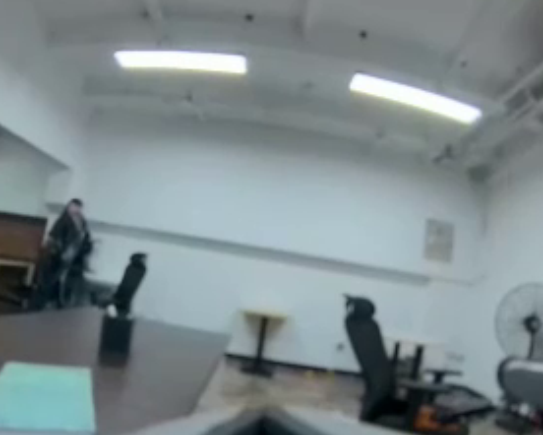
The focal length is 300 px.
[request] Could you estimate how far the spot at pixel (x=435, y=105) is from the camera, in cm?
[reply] 251.1 centimetres
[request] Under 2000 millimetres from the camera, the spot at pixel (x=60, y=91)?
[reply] No
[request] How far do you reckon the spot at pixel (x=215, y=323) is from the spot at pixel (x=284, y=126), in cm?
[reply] 277.1 centimetres
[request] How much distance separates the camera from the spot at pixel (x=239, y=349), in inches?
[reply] 136.1 inches
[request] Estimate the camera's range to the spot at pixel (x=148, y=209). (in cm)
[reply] 378.3 centimetres
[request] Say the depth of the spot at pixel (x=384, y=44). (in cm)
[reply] 273.3 centimetres
